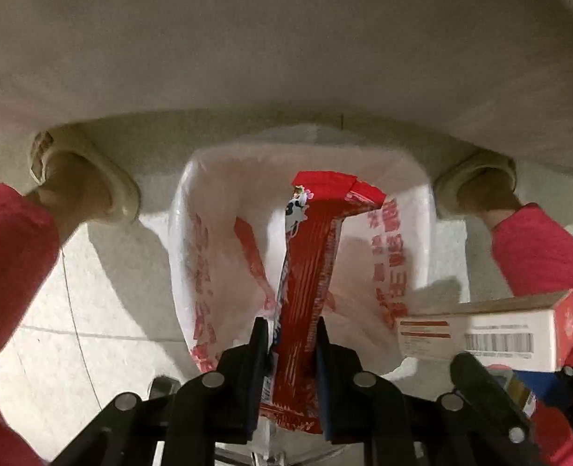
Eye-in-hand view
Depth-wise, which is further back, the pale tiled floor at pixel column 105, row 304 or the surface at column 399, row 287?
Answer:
pale tiled floor at pixel column 105, row 304
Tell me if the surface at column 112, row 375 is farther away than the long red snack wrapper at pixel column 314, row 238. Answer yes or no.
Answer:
yes
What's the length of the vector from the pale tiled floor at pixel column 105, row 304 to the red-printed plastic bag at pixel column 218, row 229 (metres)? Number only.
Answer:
0.273
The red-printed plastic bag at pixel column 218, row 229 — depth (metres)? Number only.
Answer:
0.343
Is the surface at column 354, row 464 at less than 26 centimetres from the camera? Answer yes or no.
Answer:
no
